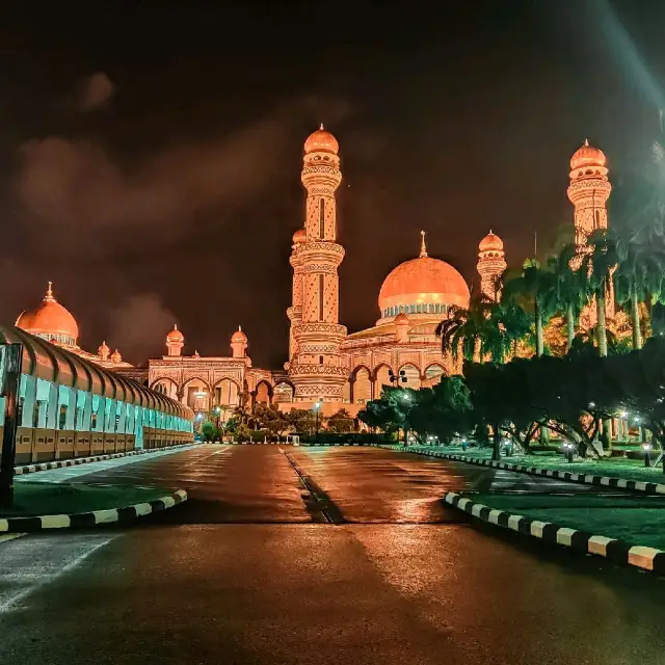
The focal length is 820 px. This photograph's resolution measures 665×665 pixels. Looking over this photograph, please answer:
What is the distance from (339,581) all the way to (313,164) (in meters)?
66.9

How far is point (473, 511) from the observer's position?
10.7 m

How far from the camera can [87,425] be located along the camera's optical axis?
26.3 meters

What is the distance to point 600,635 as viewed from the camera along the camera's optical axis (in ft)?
14.4

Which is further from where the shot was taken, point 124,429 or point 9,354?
point 124,429

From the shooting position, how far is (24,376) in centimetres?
1914

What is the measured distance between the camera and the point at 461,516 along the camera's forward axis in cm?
1042

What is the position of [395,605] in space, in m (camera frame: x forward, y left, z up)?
(5.04, -0.38, -1.67)

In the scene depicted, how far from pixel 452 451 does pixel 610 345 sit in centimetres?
1186

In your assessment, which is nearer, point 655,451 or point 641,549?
point 641,549

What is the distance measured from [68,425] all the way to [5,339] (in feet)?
22.0

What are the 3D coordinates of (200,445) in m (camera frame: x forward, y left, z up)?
(59.09, 9.52, -8.10)

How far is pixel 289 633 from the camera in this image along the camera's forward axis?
4344 millimetres

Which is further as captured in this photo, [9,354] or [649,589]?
[9,354]

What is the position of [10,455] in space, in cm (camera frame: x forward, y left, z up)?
(1021, 399, -153)

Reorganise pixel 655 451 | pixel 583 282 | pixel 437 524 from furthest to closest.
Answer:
pixel 583 282, pixel 655 451, pixel 437 524

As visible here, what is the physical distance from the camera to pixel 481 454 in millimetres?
34312

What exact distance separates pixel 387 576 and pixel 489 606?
44.8 inches

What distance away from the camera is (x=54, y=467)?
20953mm

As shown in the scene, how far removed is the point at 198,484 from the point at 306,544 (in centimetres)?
866

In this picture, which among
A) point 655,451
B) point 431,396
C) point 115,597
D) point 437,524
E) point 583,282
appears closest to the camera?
point 115,597

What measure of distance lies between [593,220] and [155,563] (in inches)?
2442

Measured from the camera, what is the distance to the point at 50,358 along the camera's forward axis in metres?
21.1
